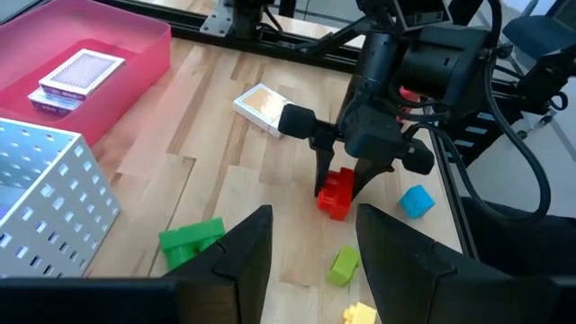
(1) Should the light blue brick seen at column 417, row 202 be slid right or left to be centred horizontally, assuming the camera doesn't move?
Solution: Left
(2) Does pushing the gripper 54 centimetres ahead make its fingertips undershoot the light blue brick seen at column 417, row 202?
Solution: No
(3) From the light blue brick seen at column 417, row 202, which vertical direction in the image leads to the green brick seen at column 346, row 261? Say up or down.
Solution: Down
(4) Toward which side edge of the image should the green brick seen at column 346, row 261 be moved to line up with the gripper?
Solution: Left
